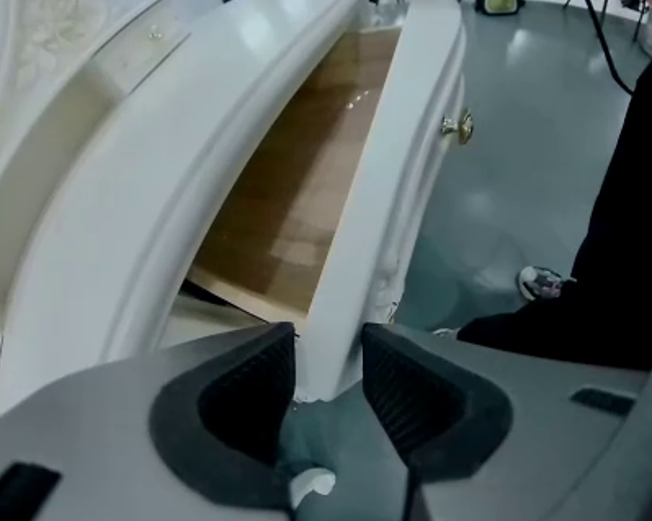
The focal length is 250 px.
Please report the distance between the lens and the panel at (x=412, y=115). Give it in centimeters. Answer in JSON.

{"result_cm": 11.3}

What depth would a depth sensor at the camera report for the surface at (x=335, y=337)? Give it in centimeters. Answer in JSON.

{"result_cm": 10.6}

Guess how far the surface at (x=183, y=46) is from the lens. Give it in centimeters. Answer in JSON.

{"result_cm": 24.4}

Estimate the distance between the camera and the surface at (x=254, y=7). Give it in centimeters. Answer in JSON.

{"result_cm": 20.7}

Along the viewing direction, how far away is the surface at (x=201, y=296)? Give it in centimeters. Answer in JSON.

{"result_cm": 17.8}

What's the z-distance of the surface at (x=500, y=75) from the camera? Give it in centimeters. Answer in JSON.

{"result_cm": 87.9}

